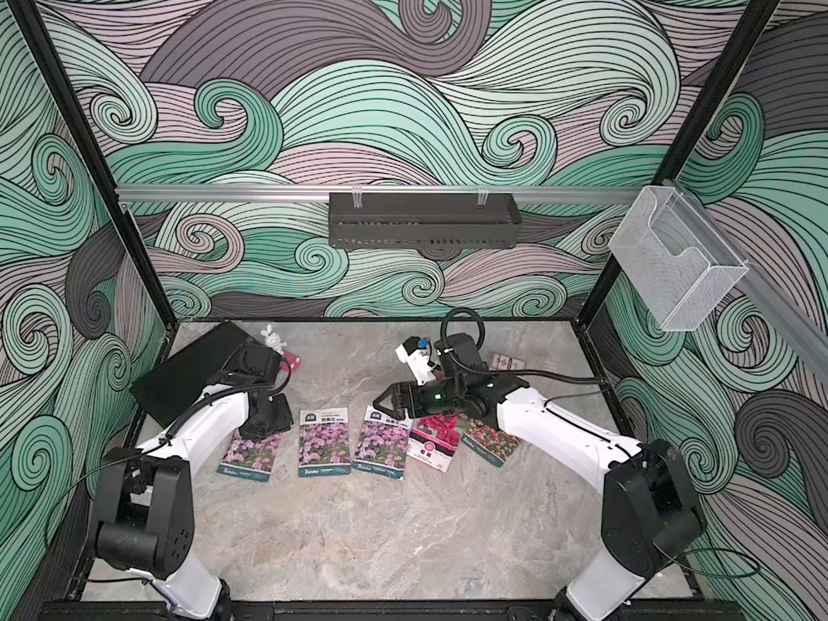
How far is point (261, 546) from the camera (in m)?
0.846
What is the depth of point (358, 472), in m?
0.936
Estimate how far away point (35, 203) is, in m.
0.758
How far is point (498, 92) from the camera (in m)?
0.830
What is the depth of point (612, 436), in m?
0.514
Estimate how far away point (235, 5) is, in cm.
73.9
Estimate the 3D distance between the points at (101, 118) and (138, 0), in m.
0.224
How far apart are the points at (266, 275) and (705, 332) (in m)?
0.991
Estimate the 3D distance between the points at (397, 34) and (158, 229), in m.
0.680
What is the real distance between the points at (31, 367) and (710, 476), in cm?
126.5
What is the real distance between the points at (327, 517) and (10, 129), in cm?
87.3
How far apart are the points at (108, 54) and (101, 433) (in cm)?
73.9
